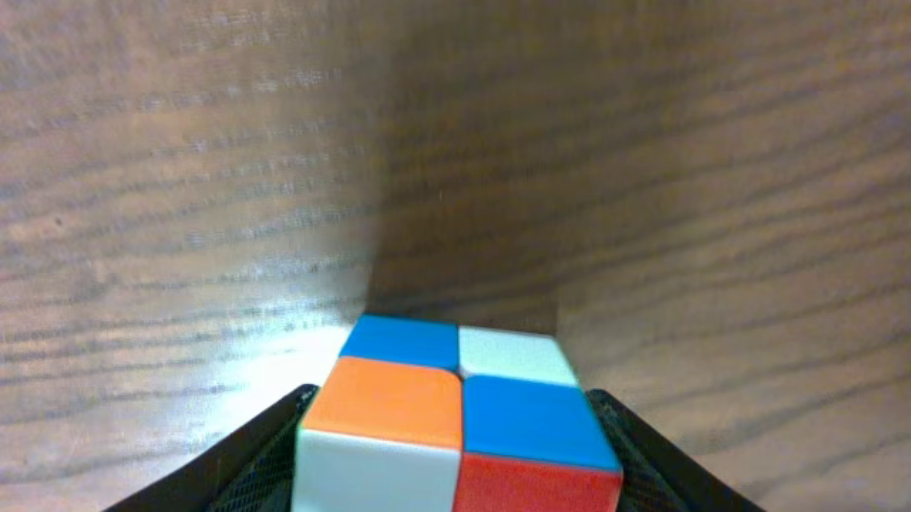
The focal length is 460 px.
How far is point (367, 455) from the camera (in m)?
0.069
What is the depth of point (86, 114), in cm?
10.7
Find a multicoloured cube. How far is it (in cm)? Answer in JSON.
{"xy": [450, 425], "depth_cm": 7.4}
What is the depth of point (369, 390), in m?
0.081
